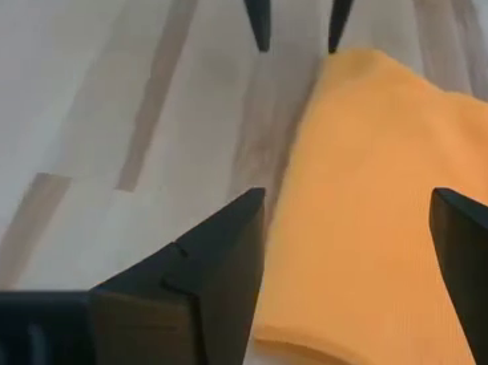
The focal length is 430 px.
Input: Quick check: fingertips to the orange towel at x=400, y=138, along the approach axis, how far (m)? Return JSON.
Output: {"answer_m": 0.169}
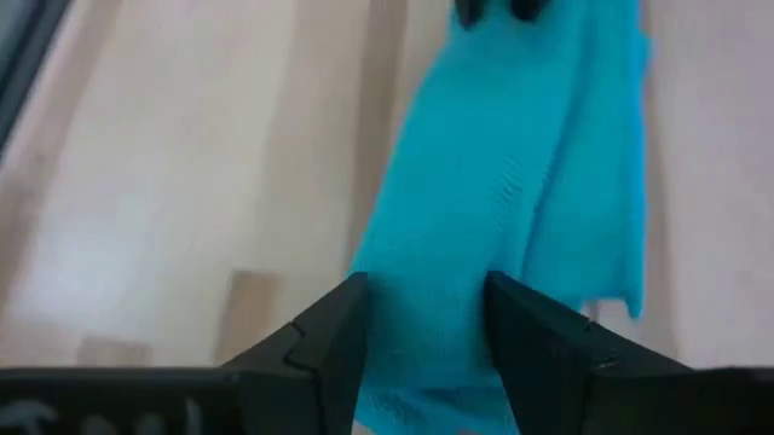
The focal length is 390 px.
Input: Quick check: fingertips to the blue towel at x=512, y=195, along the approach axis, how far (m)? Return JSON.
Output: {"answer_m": 0.017}
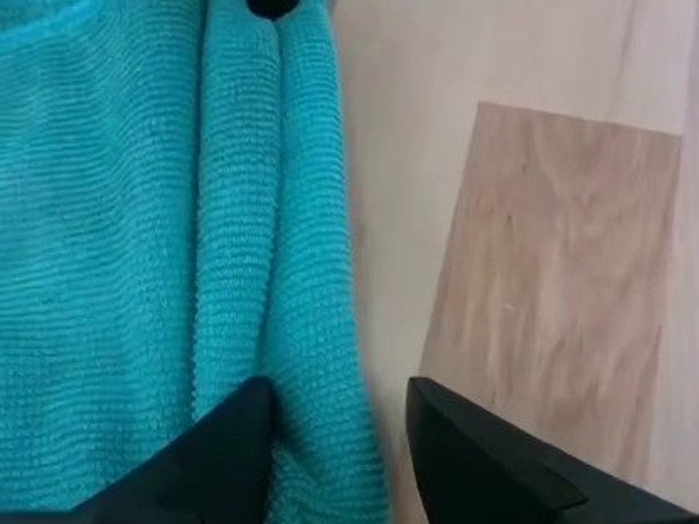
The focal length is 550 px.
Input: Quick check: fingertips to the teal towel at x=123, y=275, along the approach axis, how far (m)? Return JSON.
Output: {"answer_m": 0.014}
